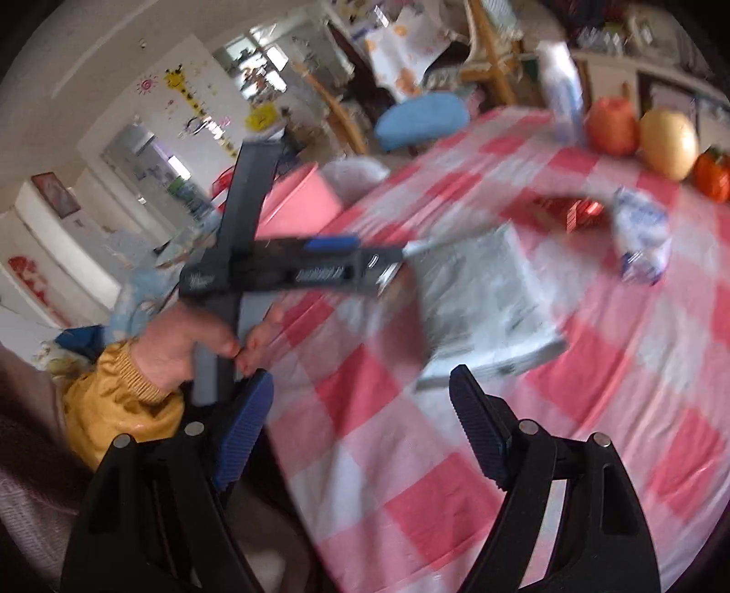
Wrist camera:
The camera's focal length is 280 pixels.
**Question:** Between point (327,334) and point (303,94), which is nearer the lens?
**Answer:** Point (327,334)

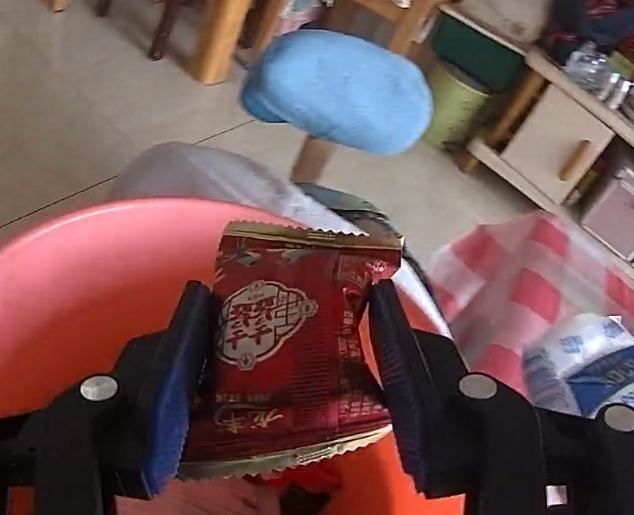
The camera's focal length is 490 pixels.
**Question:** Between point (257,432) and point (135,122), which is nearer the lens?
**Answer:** Point (257,432)

